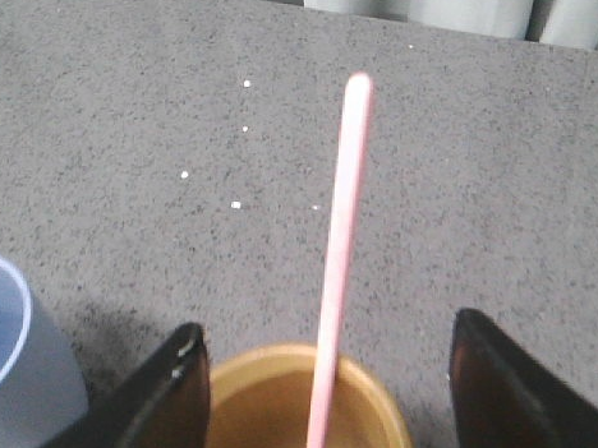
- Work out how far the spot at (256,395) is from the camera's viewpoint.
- That's 22.4 centimeters.
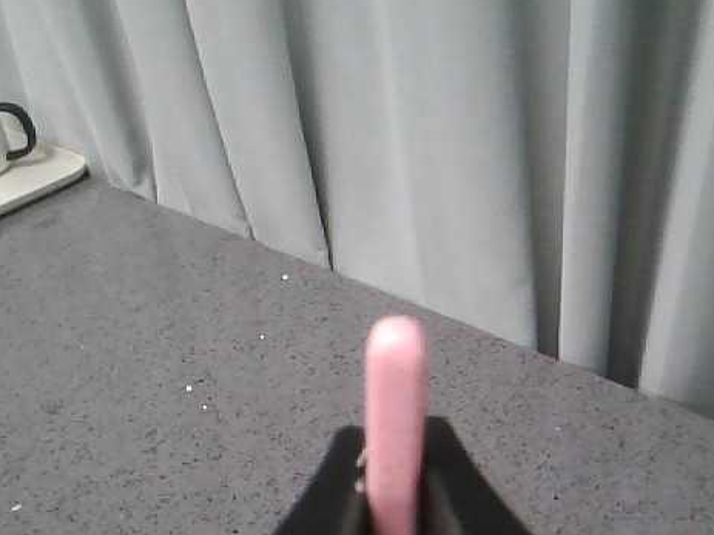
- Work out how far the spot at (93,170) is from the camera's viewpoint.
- That's 84.5 centimeters.
